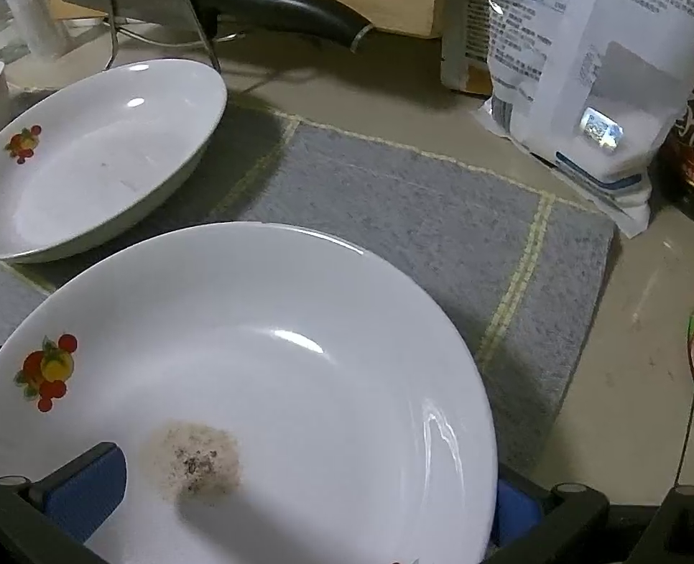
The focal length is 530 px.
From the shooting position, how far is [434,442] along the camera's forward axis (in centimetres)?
13.0

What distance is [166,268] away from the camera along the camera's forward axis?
0.177 m

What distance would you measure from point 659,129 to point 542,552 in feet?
0.629

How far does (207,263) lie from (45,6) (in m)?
0.452

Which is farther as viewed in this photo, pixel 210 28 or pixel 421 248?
pixel 210 28

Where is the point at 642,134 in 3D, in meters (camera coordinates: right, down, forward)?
(0.126, -0.064, 0.196)

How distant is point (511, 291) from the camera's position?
204mm

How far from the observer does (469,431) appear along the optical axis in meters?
0.121

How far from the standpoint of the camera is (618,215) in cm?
22.6

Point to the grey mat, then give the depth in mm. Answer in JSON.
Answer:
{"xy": [419, 208], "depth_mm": 240}

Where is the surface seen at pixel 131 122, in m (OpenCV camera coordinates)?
(-0.138, -0.107, 0.318)

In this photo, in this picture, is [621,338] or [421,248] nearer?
[621,338]

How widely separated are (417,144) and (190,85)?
142 mm

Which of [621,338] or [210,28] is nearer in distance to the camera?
[621,338]

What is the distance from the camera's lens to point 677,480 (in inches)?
5.86

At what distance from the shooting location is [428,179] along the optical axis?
252 mm

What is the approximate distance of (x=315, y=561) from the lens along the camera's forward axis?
0.132m

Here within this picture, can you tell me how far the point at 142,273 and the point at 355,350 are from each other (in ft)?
0.258
